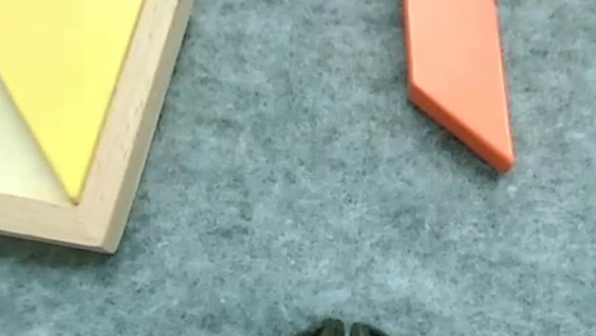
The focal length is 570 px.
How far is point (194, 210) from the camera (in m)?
0.15
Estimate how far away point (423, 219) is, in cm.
15.0
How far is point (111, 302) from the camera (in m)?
0.15
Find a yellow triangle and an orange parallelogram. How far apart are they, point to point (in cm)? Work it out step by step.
Yellow triangle: at (54, 30), depth ≈ 15.6 cm
Orange parallelogram: at (457, 81), depth ≈ 15.1 cm
Difference across the image ≈ 11.1 cm
Depth difference = 15.6 - 15.1 = 0.5 cm
Total distance = √(difference across the image² + depth difference²) = √(11.1² + 0.5²) = 11.1 cm
